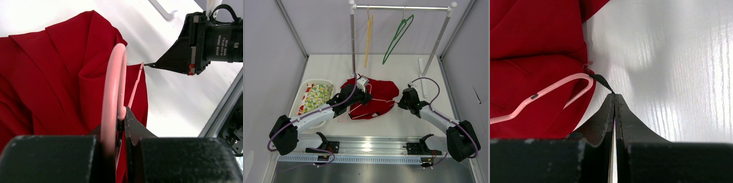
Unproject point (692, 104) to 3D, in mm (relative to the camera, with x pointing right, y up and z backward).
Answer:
(76, -13, -168)

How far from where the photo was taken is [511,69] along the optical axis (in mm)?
188

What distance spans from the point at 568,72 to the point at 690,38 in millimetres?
122

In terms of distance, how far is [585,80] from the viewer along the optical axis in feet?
0.65

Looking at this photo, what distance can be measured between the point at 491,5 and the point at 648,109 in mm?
169

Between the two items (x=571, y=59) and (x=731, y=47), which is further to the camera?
(x=571, y=59)

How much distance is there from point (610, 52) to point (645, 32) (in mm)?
38

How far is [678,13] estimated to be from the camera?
6.12 inches

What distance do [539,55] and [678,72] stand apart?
145mm

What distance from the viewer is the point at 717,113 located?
162 mm

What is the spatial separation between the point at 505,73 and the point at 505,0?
0.224 feet

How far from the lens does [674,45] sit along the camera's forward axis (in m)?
0.16

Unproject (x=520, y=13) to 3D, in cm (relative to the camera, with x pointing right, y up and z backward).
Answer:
(-8.0, 6.9, -16.3)

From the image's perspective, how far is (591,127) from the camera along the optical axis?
87 millimetres

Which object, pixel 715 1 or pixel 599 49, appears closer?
pixel 715 1

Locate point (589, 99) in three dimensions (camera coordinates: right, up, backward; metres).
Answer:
(-0.024, -0.009, -0.207)

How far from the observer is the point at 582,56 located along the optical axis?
0.20 meters

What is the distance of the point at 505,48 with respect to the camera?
18.1 cm

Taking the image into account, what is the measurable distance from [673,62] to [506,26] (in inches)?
6.14

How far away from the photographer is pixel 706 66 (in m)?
0.16
